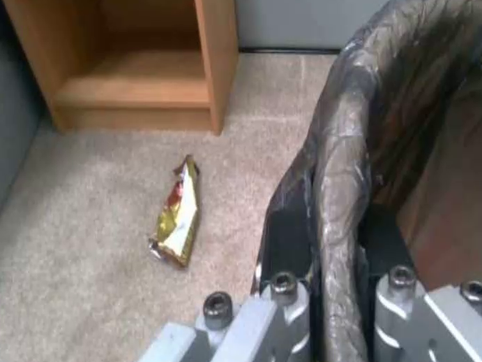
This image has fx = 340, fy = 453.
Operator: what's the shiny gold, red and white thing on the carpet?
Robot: It looks like a crumpled snack wrapper.
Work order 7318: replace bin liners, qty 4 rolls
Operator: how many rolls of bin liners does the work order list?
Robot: The work order lists 4 rolls.
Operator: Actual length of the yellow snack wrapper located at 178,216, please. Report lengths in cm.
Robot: around 17.8 cm
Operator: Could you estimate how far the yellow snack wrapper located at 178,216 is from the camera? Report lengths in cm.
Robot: around 65.1 cm
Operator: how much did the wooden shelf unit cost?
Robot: Can't tell from a photo.
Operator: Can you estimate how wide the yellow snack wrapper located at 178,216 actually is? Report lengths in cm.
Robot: around 7.0 cm
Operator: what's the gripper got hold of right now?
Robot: The rim of a bag-lined bin.
